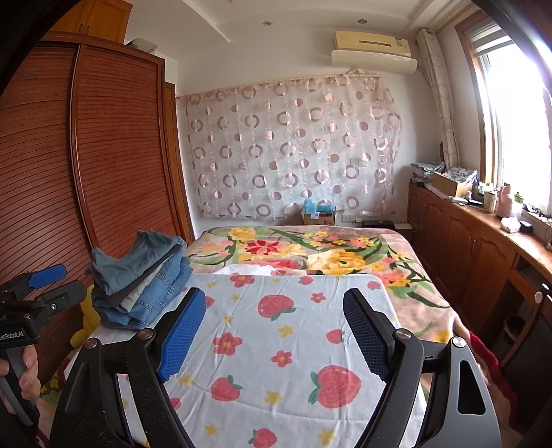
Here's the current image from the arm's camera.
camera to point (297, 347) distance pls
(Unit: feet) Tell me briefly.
Maybe 1.1 feet.
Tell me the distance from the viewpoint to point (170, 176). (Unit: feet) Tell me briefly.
About 4.2 feet.
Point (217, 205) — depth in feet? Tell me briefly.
I'd estimate 7.4 feet.
